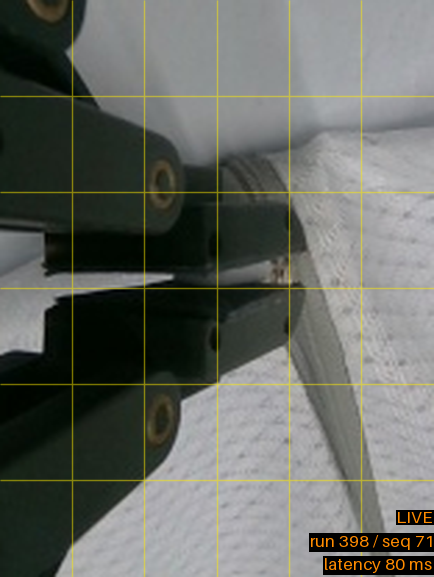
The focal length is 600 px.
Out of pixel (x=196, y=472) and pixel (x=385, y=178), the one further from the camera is pixel (x=196, y=472).
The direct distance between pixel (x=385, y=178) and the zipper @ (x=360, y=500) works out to eleven centimetres.
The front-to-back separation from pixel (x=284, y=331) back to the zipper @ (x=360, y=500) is eight centimetres.
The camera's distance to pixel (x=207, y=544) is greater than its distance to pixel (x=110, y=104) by seven centimetres.
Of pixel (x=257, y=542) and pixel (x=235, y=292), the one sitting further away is pixel (x=257, y=542).
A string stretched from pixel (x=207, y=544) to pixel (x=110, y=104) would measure thirteen centimetres.
